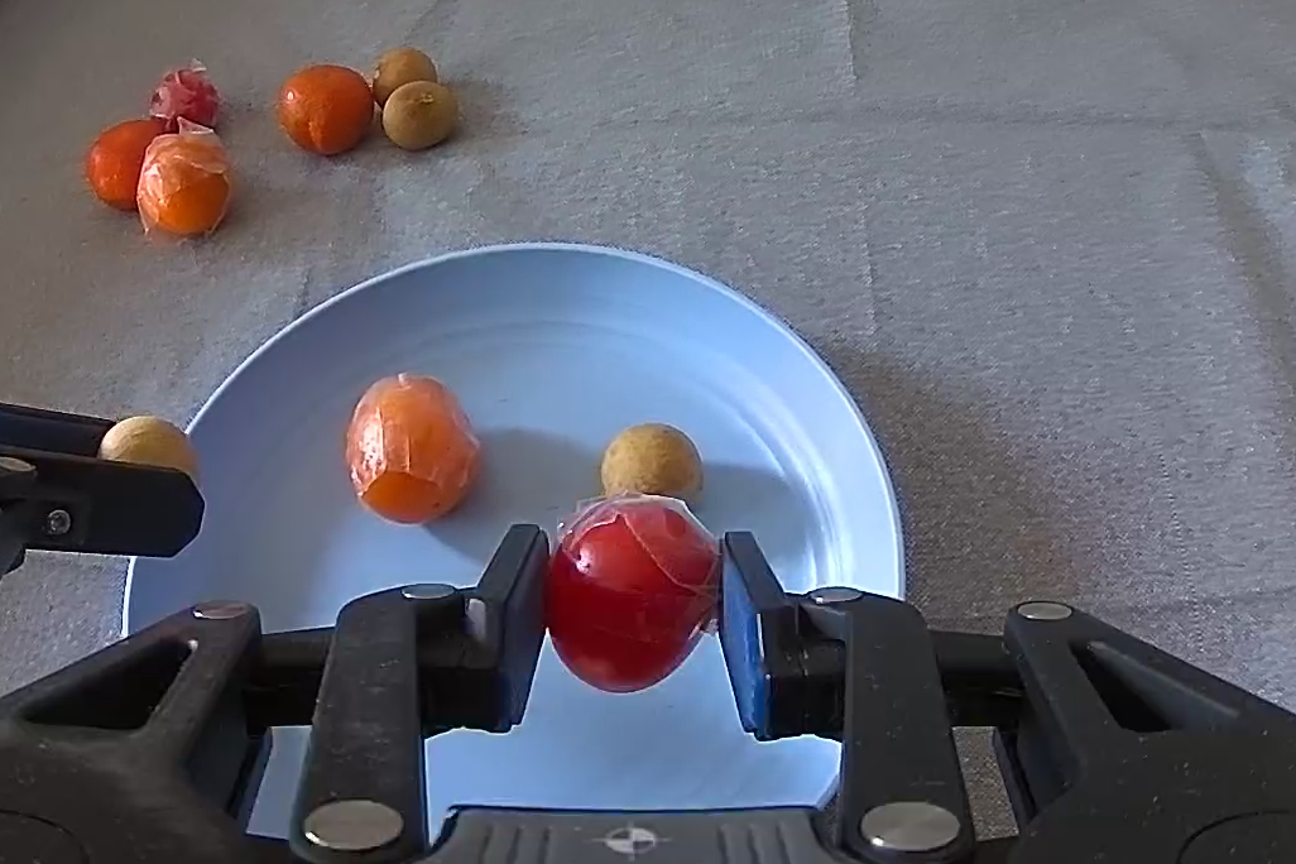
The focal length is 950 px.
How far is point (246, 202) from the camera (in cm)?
35.3
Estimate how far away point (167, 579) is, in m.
0.23
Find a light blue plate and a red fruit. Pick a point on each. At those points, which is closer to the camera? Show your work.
Light blue plate: at (562, 345), depth ≈ 28.0 cm
Red fruit: at (632, 585), depth ≈ 13.1 cm
Comparison: 13.1 < 28.0
Answer: red fruit
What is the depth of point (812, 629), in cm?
9.9
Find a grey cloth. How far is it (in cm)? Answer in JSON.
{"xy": [1214, 249], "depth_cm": 28.6}
